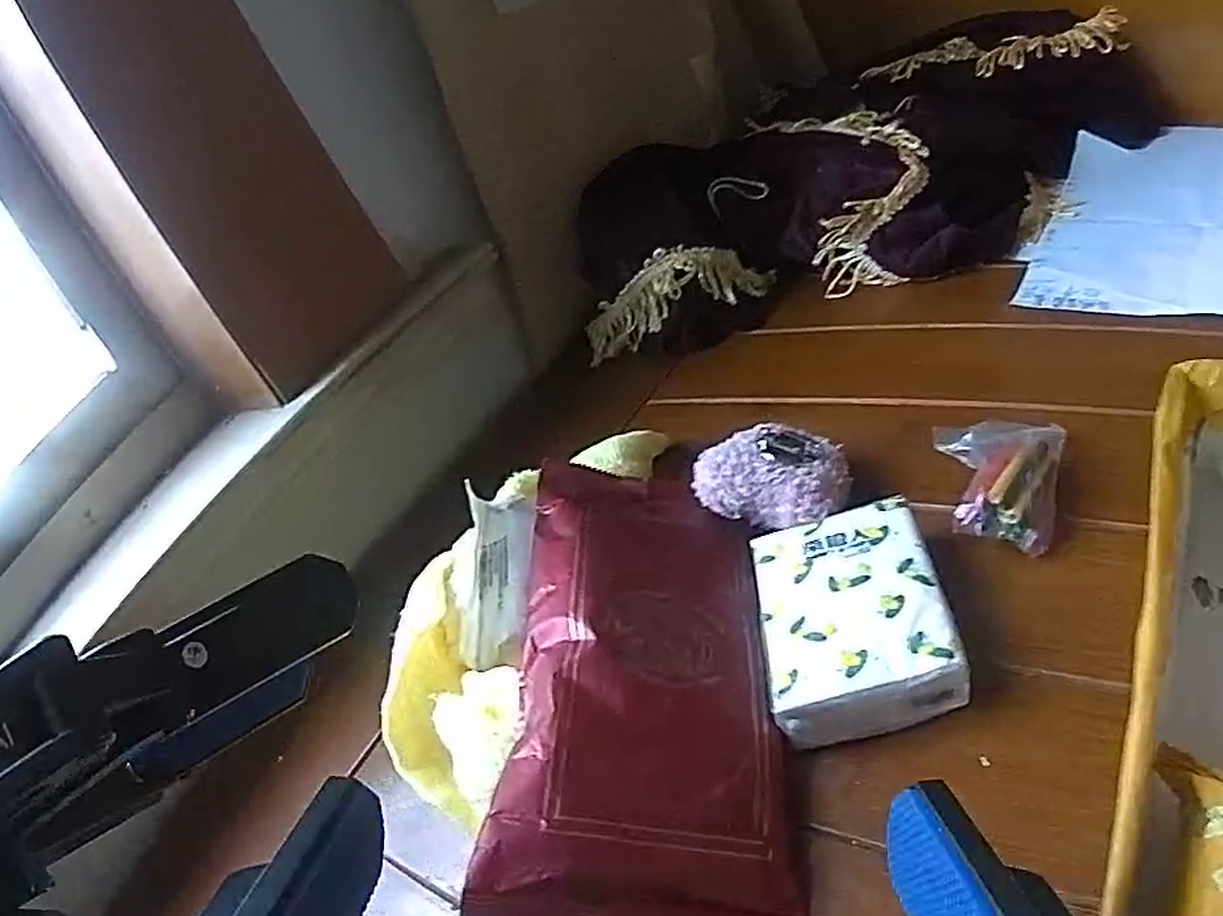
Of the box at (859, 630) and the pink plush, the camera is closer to the box.
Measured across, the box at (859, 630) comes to 5.4 cm.
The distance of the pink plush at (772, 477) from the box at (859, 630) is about 8.0 cm.
